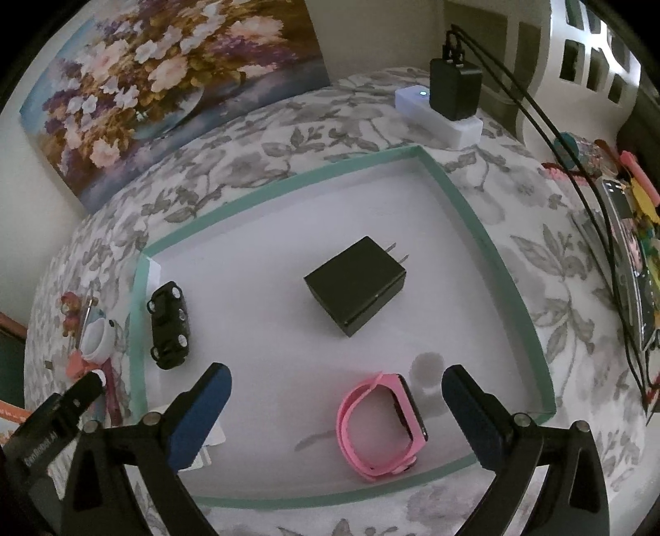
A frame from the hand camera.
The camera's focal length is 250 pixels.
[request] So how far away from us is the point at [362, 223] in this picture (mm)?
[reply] 199
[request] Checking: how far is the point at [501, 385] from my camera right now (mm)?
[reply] 132
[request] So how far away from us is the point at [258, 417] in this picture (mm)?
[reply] 155
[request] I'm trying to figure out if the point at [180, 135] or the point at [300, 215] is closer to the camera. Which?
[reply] point at [300, 215]
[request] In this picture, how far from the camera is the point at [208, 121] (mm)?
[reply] 328
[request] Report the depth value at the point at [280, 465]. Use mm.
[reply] 139
